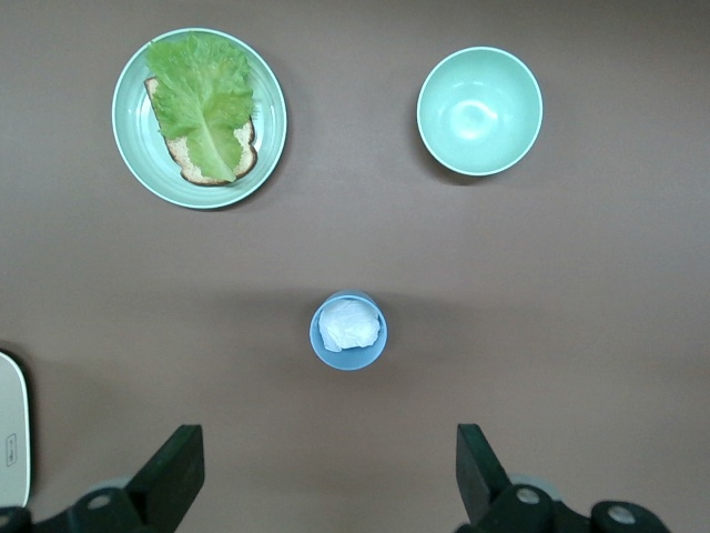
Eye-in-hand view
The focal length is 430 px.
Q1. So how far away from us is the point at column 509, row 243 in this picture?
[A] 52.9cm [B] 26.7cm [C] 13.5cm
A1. A

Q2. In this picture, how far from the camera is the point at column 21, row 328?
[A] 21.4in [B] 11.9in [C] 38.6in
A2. A

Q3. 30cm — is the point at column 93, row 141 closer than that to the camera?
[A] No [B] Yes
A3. A

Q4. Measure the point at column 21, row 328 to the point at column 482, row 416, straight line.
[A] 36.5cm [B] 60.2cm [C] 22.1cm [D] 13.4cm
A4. B

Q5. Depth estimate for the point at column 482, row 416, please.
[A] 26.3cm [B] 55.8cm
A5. B

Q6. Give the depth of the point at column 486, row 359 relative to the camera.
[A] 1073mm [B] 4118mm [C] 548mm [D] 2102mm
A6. C

